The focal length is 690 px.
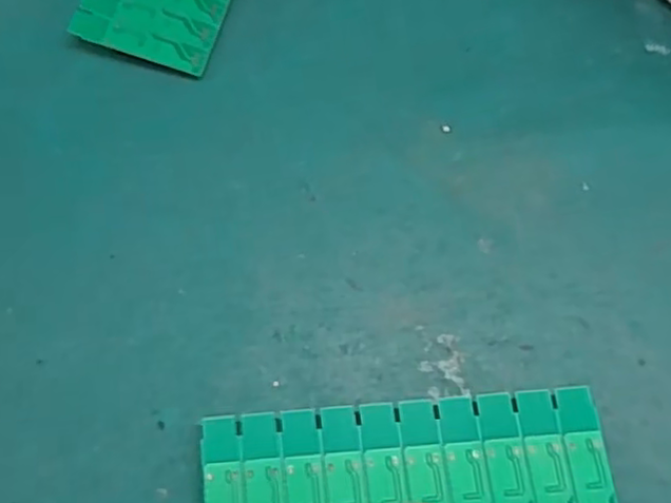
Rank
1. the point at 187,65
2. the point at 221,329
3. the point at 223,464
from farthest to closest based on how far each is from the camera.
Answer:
the point at 187,65 → the point at 221,329 → the point at 223,464

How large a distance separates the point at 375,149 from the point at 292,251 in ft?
0.193

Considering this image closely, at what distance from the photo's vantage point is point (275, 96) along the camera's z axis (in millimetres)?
303

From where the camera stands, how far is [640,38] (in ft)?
1.099

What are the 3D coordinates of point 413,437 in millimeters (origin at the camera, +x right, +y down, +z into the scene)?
(25, 64, 255)

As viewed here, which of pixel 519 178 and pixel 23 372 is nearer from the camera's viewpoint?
pixel 23 372

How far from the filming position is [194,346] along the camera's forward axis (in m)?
0.266

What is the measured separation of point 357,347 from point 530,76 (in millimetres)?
147

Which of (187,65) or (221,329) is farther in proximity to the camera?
(187,65)

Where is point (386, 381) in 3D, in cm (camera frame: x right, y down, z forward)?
(1.8, 4.8, 27.1)

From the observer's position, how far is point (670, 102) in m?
0.322

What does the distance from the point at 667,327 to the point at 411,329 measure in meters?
0.096

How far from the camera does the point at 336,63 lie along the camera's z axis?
312 mm

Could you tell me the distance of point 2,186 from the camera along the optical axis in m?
0.278

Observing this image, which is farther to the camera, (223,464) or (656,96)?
(656,96)

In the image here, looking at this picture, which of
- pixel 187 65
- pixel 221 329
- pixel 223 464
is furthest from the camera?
pixel 187 65

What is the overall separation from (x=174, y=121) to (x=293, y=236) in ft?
0.243

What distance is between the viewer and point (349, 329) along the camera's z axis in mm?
275

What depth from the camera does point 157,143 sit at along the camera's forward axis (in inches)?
11.38

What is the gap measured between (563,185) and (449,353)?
8.9cm

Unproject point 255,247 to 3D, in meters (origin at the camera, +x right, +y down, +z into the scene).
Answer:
(-0.033, -0.002, 0.279)

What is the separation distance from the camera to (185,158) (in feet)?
0.945

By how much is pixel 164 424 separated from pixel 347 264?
0.308ft
